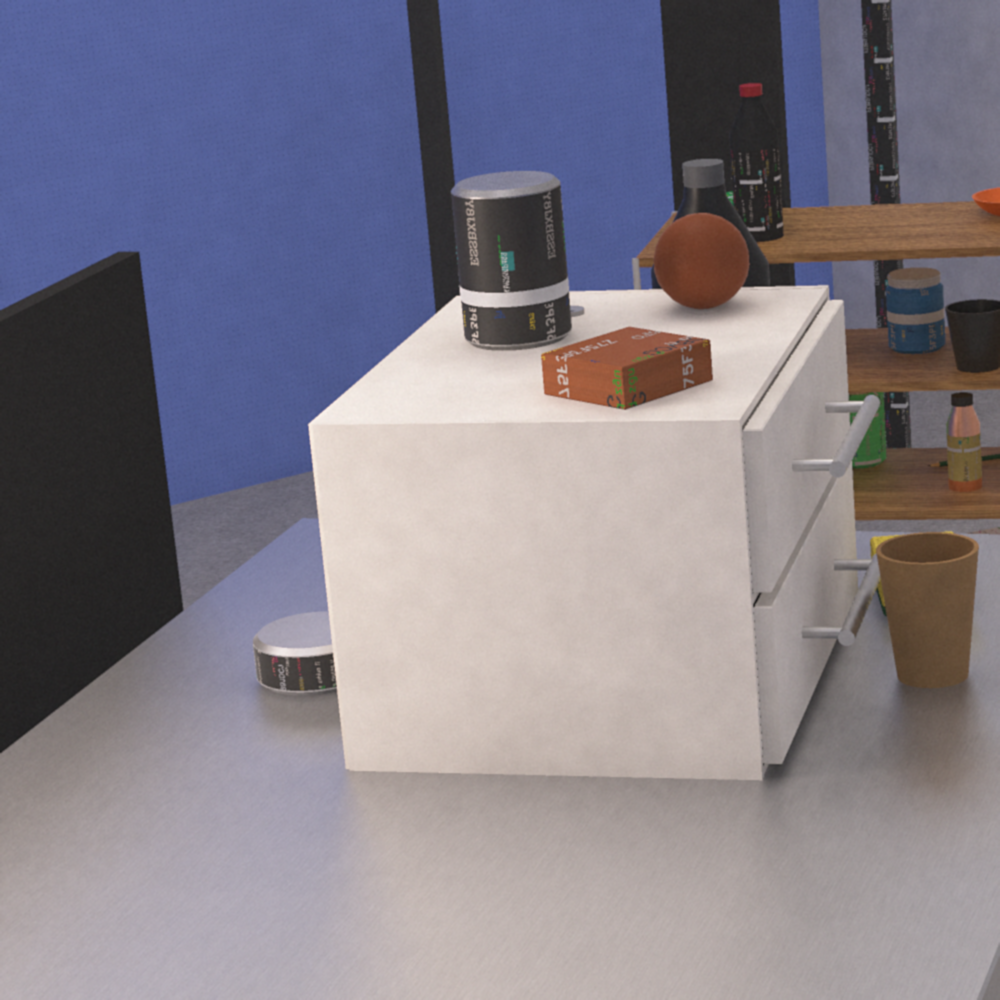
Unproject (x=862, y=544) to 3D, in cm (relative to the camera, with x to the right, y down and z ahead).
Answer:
(28.0, 3.4, 222.7)

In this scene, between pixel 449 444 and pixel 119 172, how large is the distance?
3673mm

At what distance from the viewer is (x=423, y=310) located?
226.47 inches

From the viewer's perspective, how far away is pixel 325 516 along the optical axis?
5.971 ft

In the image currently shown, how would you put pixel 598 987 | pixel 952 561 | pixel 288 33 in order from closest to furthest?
pixel 598 987, pixel 952 561, pixel 288 33

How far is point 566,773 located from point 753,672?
14.3 centimetres

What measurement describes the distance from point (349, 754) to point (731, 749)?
0.252m

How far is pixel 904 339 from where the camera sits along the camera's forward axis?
156.21 inches

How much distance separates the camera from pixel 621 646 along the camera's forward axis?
1.794 m

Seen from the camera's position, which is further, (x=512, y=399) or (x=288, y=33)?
(x=288, y=33)

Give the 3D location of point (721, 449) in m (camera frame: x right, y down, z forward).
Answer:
(0.134, -0.030, 1.738)

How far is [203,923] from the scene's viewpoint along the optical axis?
1664mm

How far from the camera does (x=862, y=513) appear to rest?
390.7cm

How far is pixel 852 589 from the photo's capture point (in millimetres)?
2076

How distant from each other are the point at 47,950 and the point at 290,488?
3954 millimetres

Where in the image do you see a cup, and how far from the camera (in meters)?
[929, 605], 1.898 meters

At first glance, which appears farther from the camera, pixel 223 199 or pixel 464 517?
pixel 223 199

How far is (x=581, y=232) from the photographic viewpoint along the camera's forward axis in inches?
232.73
